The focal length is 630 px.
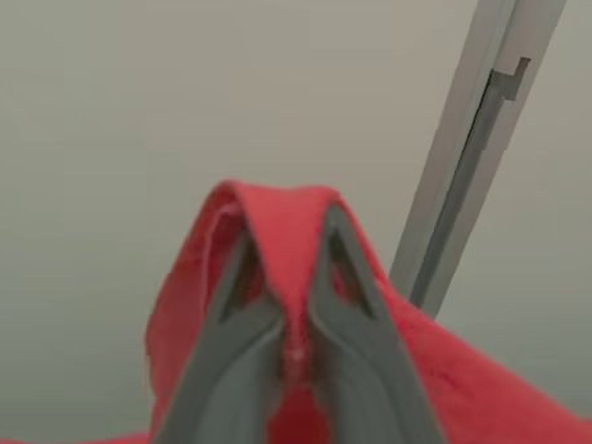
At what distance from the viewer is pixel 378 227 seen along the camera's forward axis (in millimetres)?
506

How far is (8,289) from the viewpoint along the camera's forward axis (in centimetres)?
49.2

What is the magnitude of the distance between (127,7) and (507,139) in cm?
29.6

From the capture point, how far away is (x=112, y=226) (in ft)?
1.560

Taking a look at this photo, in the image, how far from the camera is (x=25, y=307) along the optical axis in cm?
50.3

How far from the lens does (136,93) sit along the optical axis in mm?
424

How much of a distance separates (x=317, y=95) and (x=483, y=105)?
0.128 metres

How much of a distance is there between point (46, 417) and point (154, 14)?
370mm

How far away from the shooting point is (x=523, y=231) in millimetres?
535

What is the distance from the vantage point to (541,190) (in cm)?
51.4

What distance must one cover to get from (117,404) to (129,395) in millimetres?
15

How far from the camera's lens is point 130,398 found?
0.567 m

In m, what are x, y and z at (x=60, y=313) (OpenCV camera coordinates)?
(-0.186, 0.073, 0.510)

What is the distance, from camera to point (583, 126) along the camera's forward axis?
486 mm

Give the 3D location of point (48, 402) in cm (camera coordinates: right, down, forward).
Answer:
(-21.3, 15.6, 55.5)

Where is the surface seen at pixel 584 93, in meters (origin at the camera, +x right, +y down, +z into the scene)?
(0.223, -0.099, 0.472)
